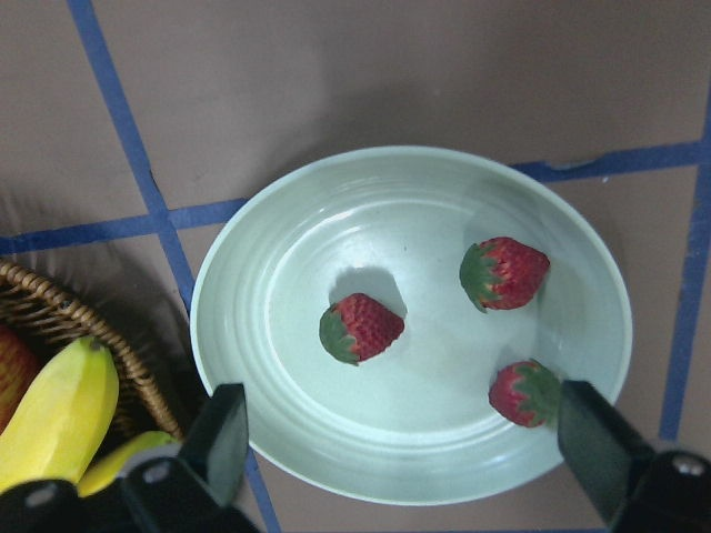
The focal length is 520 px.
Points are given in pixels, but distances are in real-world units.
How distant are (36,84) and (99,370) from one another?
12.3 cm

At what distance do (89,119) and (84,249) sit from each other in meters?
0.07

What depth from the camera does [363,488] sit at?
0.28 meters

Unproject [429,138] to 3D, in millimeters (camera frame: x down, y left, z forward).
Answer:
(-52, -27, 212)

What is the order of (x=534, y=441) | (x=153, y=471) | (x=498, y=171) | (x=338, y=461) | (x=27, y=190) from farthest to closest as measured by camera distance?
1. (x=338, y=461)
2. (x=534, y=441)
3. (x=27, y=190)
4. (x=498, y=171)
5. (x=153, y=471)

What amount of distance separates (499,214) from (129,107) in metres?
0.16

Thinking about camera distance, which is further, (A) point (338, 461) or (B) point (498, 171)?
(A) point (338, 461)

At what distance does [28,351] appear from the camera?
259 mm

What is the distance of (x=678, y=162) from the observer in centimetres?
20.6

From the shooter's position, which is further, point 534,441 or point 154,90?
point 534,441

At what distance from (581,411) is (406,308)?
0.12 meters

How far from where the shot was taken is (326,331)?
229 millimetres

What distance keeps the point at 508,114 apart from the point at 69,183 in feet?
0.64

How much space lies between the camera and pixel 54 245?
0.830ft

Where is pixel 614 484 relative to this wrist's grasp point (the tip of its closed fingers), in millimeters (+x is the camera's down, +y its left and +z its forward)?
(8, -42, -49)

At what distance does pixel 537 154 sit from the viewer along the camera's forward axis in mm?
211

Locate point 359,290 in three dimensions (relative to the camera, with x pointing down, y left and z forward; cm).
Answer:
(1.2, 0.2, 24.3)

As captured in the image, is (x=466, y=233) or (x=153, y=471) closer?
(x=153, y=471)

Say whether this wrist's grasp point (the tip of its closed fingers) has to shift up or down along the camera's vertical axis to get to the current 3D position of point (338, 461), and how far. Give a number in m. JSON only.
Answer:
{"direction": "down", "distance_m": 0.069}

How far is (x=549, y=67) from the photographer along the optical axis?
194mm

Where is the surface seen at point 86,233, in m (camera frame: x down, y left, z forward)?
(-0.015, 0.133, 0.248)

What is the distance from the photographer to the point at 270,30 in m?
0.20

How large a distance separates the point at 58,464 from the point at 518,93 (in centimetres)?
24.5

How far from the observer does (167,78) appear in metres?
0.21

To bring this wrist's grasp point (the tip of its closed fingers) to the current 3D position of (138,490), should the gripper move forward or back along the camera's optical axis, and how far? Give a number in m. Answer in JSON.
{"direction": "back", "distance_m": 0.066}

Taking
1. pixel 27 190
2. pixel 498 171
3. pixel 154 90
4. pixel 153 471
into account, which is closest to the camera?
pixel 153 471

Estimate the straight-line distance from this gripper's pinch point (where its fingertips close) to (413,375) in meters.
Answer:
0.11
